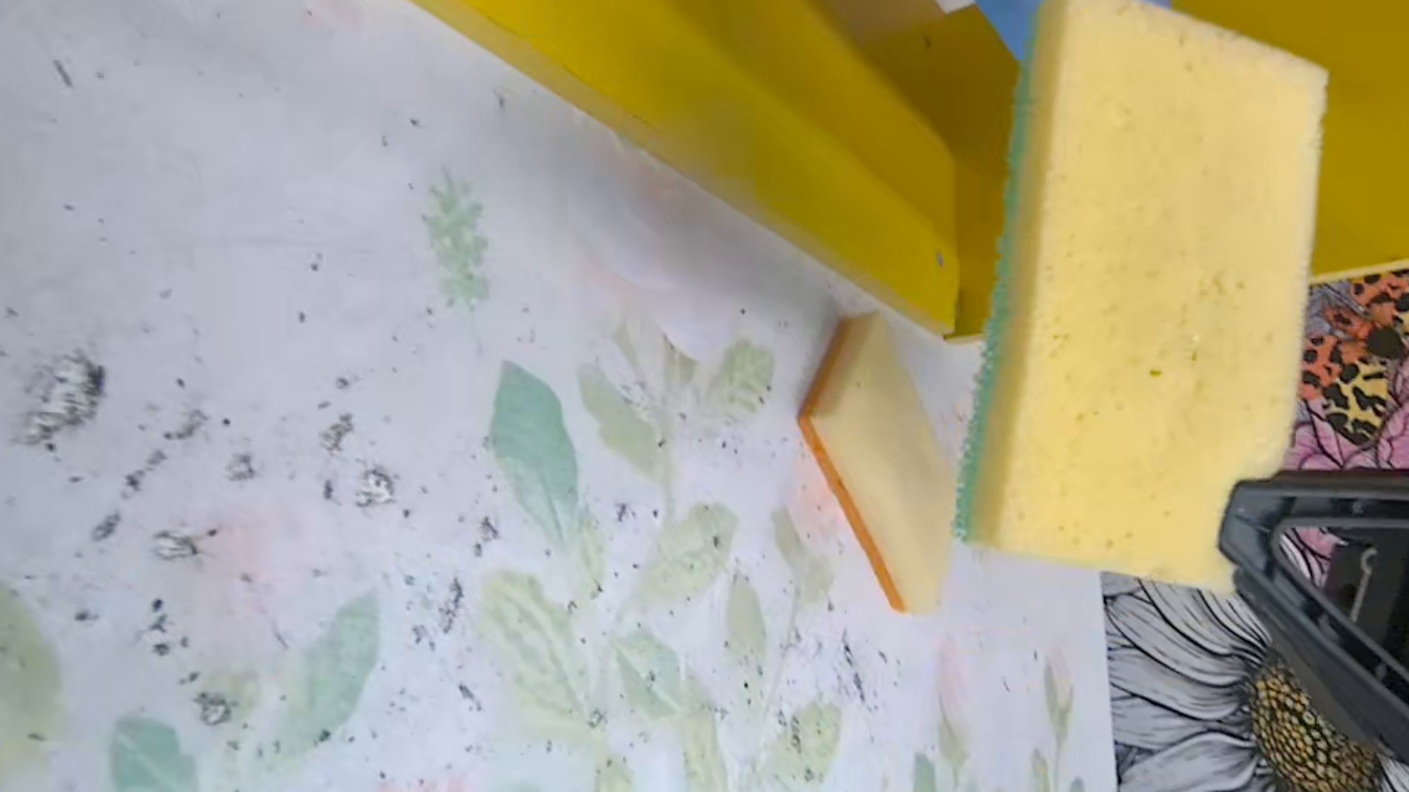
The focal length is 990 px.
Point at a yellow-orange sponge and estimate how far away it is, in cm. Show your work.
Pixel: (881, 465)
Edges: (829, 344), (941, 594)
Apparent size = √((941 - 829)² + (594 - 344)²) = 274 px
Real size ≈ 12.6 cm
Depth = focal length · real size / apparent size = 990 · 12.6 / 274 = 45.5 cm
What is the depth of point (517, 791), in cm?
26.4
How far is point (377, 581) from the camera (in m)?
0.238
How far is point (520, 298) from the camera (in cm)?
29.2
